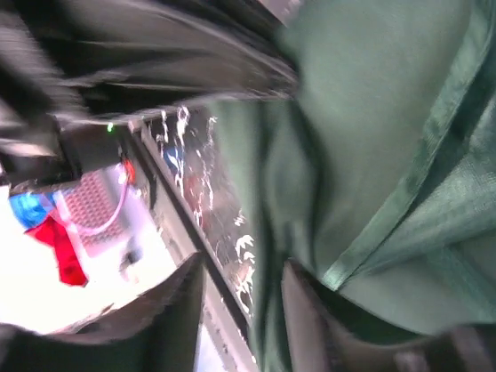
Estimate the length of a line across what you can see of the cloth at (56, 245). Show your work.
Real size ≈ 15.8 cm
Opposite edges: (41, 224), (85, 285)
Size in the image = √((85 − 41)² + (285 − 224)²) = 75 px
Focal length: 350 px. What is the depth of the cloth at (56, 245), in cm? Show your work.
Depth = focal length × real size ÷ size in the image = 350 × 15.8 ÷ 75 = 73.7 cm
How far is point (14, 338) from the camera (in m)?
0.03
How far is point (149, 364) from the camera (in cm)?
6.4
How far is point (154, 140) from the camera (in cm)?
35.4
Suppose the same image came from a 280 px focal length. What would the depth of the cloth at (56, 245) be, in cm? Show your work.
Depth = focal length × real size ÷ size in the image = 280 × 15.8 ÷ 75 = 59.0 cm
